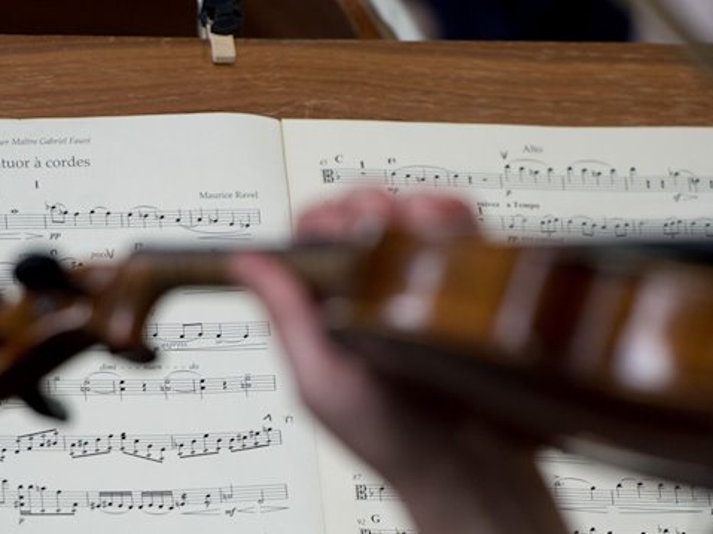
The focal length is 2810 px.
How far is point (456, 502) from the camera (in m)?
0.959
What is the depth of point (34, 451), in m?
1.227
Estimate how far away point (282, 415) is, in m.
1.244
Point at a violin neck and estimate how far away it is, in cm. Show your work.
Position in the image: (189, 269)
Edges: (94, 305), (362, 255)
Size in pixels = √((362 − 94)² + (305 − 255)²) = 273 px
Real size ≈ 9.5 cm
Distance = focal length × real size ÷ size in pixels = 2810 × 9.5 ÷ 273 = 97.8 cm
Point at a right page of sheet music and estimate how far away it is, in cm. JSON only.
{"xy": [591, 496], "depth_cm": 126.3}
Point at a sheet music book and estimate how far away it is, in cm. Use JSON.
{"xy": [185, 433], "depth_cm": 123.8}
